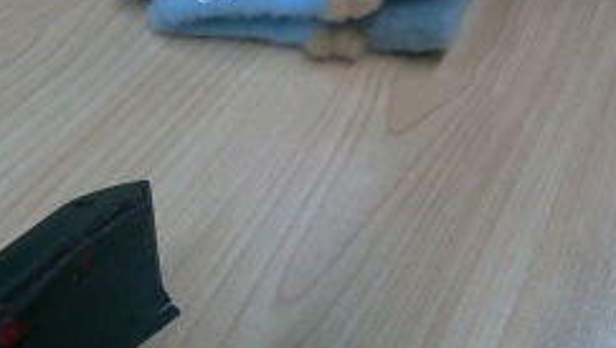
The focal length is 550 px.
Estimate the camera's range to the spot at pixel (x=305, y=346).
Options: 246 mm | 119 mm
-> 119 mm
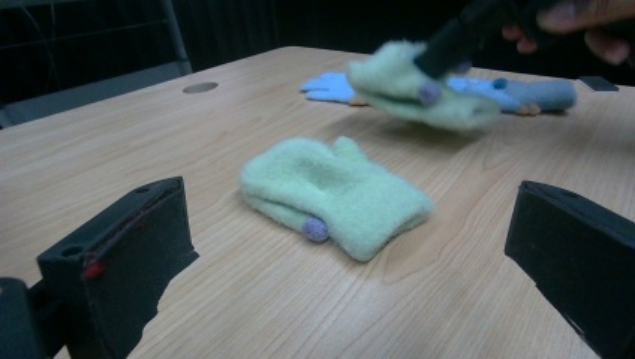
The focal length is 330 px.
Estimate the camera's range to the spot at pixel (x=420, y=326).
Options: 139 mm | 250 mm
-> 139 mm
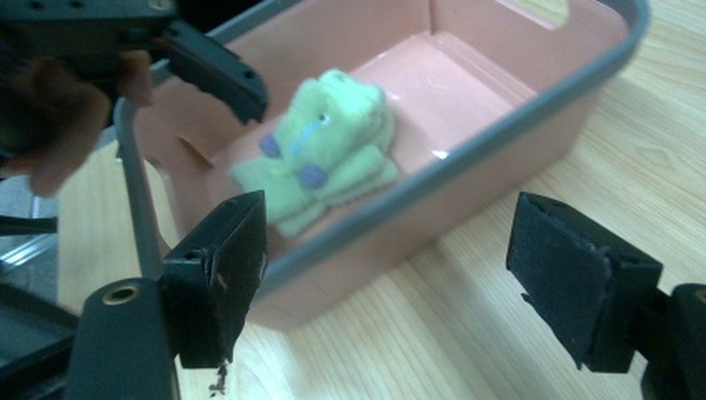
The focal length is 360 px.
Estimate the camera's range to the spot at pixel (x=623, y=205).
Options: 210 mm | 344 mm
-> 210 mm
